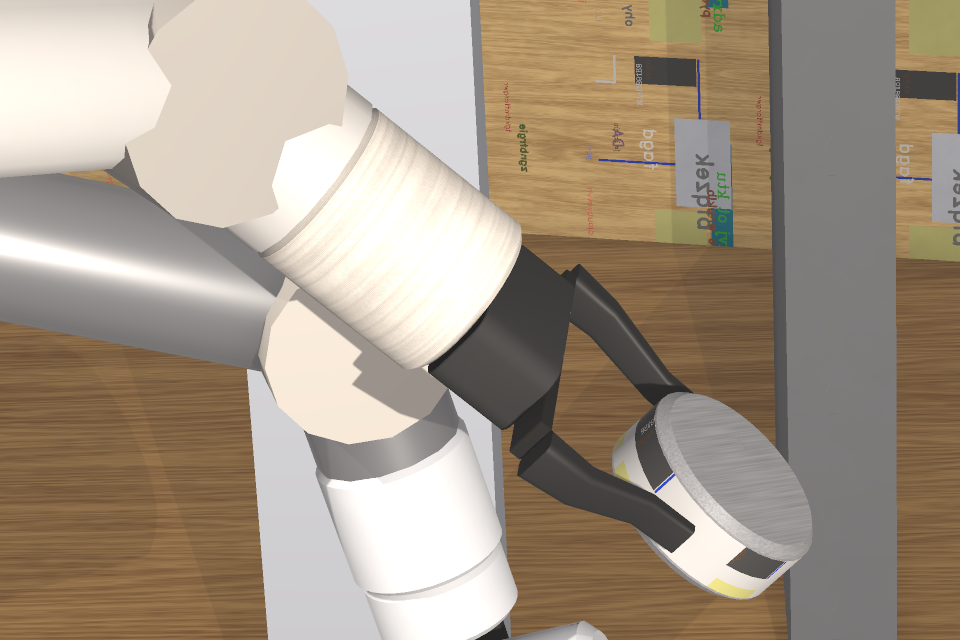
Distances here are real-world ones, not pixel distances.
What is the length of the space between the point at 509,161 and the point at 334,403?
2.755m

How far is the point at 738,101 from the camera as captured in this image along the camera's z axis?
172.72 inches

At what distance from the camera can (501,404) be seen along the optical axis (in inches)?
60.30

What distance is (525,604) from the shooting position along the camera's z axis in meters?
3.723

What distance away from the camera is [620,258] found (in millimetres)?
4449

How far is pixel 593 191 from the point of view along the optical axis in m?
4.481

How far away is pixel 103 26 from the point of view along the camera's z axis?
1.432 m

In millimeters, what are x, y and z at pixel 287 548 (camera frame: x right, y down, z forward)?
(-162, 192, 3309)

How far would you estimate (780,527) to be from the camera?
1572mm

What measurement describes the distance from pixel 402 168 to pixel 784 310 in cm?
194.1

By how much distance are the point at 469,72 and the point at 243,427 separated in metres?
1.050

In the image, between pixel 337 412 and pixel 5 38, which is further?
pixel 337 412

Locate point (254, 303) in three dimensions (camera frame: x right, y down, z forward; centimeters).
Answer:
(-9.9, -0.7, 173.3)

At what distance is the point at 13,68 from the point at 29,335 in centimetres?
297.0

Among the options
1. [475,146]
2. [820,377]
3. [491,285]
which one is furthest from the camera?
[820,377]

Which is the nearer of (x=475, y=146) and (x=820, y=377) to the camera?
(x=475, y=146)

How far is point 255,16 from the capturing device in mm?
1467
